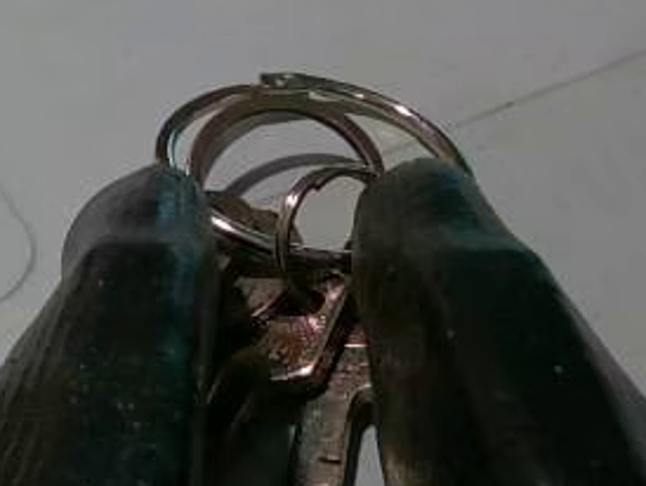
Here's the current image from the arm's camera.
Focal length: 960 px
[request] Work out how far point (359, 399) is from the camera's viewpoint. Round it. Tell me briefly.
[reply] The range from the camera to point (359, 399) is 0.11m.
[request] Point (246, 178): more than 0.2m from the lens or not?
[reply] No.
[request] Could you tell me how far apart point (246, 178) and point (359, 399) really are? Round it. Tell me briefly.
[reply] A straight line from point (246, 178) to point (359, 399) would be 0.04m long.
